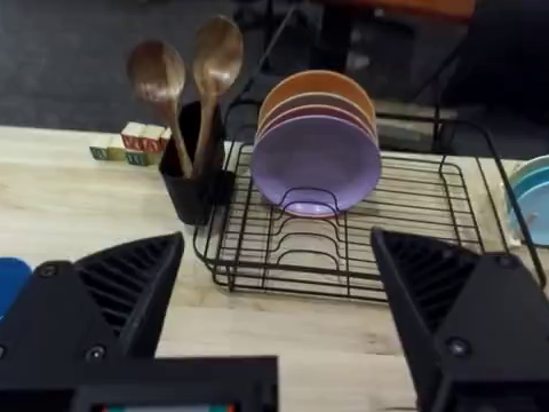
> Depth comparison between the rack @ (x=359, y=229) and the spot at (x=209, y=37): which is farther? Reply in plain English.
For the rack @ (x=359, y=229) versus the spot at (x=209, y=37), the deeper object is the rack @ (x=359, y=229).
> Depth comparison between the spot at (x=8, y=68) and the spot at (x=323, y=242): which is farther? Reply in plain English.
For the spot at (x=8, y=68) versus the spot at (x=323, y=242), the deeper object is the spot at (x=8, y=68).
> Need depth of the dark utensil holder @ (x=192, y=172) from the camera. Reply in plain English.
The dark utensil holder @ (x=192, y=172) lies at roughly 54.5 centimeters from the camera.
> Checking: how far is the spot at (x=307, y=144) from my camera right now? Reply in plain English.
The image puts the spot at (x=307, y=144) at a depth of 56.1 centimeters.
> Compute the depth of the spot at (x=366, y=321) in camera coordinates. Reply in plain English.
The distance between the lens and the spot at (x=366, y=321) is 52.8 centimeters.
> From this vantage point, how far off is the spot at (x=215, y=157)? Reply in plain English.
The camera's distance to the spot at (x=215, y=157) comes out to 57.0 centimeters.
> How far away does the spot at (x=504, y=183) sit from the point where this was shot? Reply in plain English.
Along the camera's viewing axis, the spot at (x=504, y=183) is 57.4 centimeters out.
